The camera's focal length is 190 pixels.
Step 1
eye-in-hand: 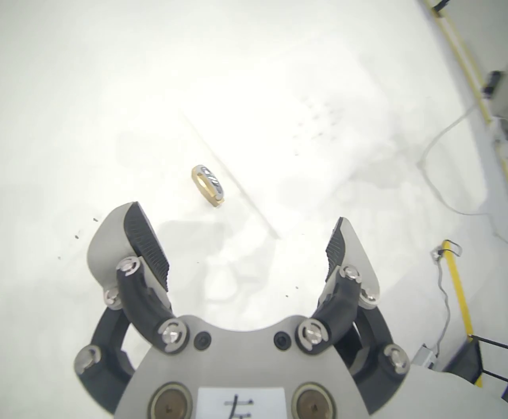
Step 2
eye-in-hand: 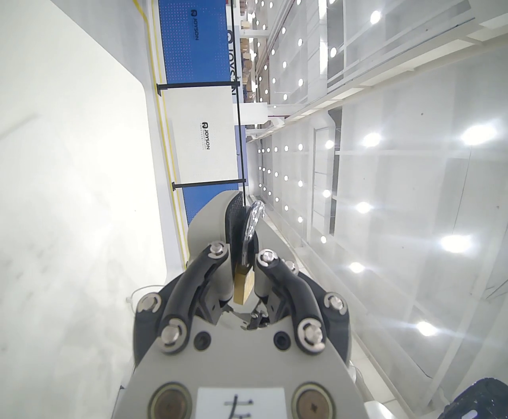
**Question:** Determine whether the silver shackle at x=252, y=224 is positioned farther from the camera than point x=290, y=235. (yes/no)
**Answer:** No

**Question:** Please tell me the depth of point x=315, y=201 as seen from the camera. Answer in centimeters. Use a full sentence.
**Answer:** In this image, the depth of point x=315, y=201 is roughly 621.2 centimeters.

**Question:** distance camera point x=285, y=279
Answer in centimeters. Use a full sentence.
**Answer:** The depth of point x=285, y=279 is 7.9 centimeters.

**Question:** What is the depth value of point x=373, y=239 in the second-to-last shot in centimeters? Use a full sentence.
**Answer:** The estimated depth of point x=373, y=239 in the second-to-last shot from the camera is 29.5 centimeters.

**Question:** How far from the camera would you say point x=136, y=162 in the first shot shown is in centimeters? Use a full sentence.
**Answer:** Point x=136, y=162 in the first shot shown is at a depth of 20.0 centimeters.

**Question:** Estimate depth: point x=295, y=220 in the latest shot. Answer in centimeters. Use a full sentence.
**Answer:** The camera sees point x=295, y=220 in the latest shot at a depth of 742.2 centimeters.

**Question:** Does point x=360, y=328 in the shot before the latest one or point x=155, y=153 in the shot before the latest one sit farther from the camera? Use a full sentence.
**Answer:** Of point x=360, y=328 in the shot before the latest one and point x=155, y=153 in the shot before the latest one, the one sitting further away is point x=155, y=153 in the shot before the latest one.

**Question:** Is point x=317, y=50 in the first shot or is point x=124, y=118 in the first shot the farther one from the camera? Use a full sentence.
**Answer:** Of the pair point x=317, y=50 in the first shot and point x=124, y=118 in the first shot, the one farther out is point x=317, y=50 in the first shot.

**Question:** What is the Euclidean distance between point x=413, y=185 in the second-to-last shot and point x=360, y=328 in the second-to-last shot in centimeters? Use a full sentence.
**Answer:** The distance of point x=413, y=185 in the second-to-last shot from point x=360, y=328 in the second-to-last shot is about 37.1 centimeters.

